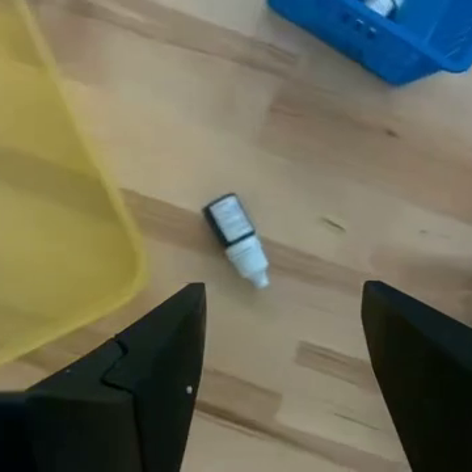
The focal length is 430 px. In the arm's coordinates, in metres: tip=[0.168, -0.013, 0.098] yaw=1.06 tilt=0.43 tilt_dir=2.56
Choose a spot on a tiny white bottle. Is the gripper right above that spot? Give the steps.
Tiny white bottle: at (234, 239)
Spot straight below the gripper: (266, 288)
Error right in the image ~ -0.016 m
Error up in the image ~ 0.024 m
Image right, in the arm's axes = (cos(yaw), sin(yaw)) = (cos(1.06), sin(1.06)) = (0.489, 0.872)
Image up, in the arm's axes = (-sin(yaw), cos(yaw)) = (-0.872, 0.489)
Move = error right * image right + error up * image up = -0.016 * (0.489, 0.872) + 0.024 * (-0.872, 0.489) = (-0.029, -0.002) m
Goal = tip + move = (0.168, -0.013) + (-0.029, -0.002) = (0.139, -0.015) m
Length of the move = sqrt((-0.029)**2 + (-0.002)**2) = 0.029 m
Lined up (within 0.02 m)? 0.029 >= 0.02, so no
